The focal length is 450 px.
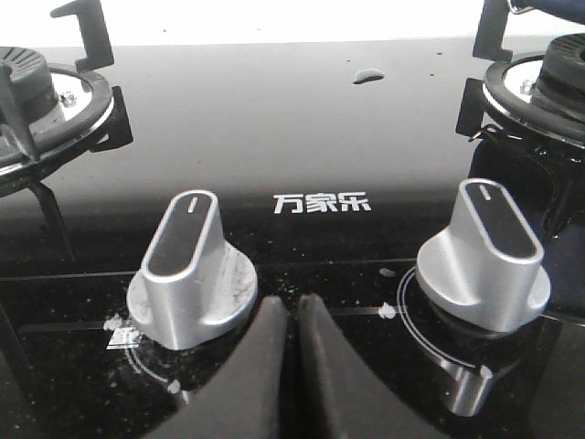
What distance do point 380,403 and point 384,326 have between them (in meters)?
0.101

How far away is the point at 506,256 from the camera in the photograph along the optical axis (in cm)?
12.7

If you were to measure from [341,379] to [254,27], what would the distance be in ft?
1.699

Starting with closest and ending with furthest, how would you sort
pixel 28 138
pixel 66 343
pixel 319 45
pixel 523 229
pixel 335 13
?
pixel 523 229 < pixel 66 343 < pixel 28 138 < pixel 319 45 < pixel 335 13

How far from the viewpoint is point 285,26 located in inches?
20.95

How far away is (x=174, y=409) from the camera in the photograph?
13.5 cm

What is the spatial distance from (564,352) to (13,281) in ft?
0.673

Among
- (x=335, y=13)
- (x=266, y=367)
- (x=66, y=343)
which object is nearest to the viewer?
(x=266, y=367)

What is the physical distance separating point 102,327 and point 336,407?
125 mm

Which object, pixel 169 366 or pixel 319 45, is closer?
pixel 169 366

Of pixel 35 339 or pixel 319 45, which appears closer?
pixel 35 339

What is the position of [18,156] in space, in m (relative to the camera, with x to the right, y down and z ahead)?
(-0.149, -0.024, 0.247)

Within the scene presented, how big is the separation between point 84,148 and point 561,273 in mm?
257

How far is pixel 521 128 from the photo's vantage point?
280mm

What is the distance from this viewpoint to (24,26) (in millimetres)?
535

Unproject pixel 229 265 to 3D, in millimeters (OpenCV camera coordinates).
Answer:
(-22, 22, 154)

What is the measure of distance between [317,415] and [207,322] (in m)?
0.071

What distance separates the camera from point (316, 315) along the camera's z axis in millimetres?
92

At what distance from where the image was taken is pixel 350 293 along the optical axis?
0.173 metres

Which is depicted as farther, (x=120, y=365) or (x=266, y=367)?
(x=120, y=365)

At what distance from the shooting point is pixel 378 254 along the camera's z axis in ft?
0.625

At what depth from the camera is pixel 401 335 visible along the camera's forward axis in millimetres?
156

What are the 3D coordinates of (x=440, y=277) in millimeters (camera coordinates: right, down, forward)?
(49, 25, 149)
